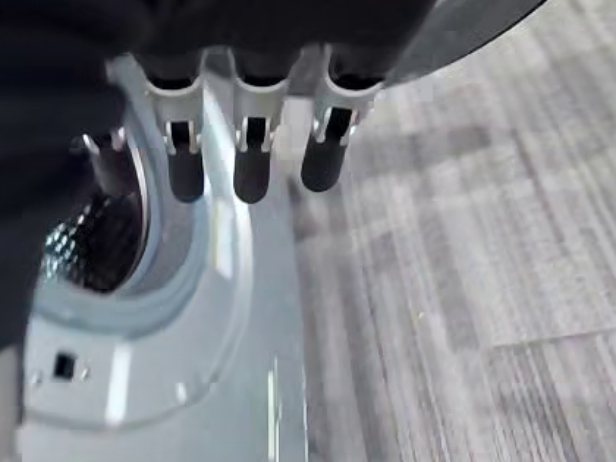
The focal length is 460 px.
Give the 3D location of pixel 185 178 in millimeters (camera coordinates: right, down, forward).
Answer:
(-50, -21, 187)

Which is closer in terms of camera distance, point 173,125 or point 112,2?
point 112,2

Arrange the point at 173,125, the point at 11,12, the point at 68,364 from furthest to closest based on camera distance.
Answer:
the point at 68,364 → the point at 173,125 → the point at 11,12

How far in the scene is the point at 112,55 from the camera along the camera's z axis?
64 mm

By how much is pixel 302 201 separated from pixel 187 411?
0.415m

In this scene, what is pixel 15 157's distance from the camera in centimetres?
5.7

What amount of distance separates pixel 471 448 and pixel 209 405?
0.284 metres

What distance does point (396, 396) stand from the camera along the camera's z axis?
51.8 centimetres

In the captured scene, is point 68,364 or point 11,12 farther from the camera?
point 68,364

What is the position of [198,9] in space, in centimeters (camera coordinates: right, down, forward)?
(-1.6, -3.2, 7.1)

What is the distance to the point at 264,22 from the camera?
0.261 ft

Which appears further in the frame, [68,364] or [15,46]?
[68,364]

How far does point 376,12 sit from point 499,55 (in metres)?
0.726

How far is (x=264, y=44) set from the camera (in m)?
0.084

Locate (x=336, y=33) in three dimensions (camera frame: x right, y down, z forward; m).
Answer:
(0.004, -0.034, 0.087)

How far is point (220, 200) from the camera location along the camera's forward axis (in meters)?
0.512

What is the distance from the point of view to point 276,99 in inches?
6.18

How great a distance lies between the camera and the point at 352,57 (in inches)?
4.43

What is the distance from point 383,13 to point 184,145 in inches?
4.16

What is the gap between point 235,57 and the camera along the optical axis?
0.140 m

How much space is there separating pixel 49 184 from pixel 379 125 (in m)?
0.700

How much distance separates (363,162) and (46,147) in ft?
2.171

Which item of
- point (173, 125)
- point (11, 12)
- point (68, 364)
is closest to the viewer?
point (11, 12)
